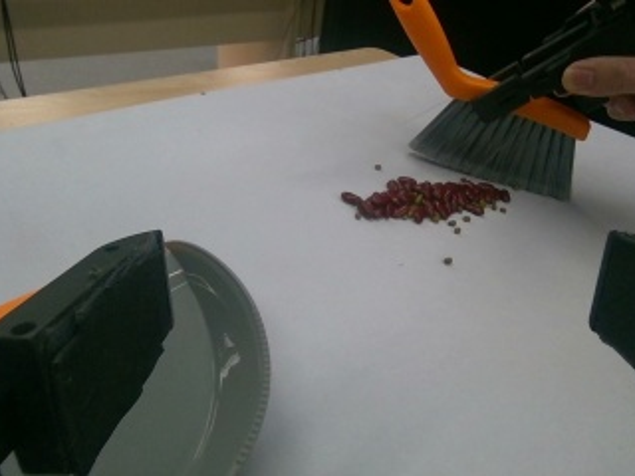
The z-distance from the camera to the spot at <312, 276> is 25.2 cm.
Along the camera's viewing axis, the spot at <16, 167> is 29.9 cm out.
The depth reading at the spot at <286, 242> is 27.2 cm.
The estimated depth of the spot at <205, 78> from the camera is 51.6 cm.
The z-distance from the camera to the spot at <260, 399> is 15.3 cm.
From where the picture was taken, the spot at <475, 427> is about 19.0 cm away.
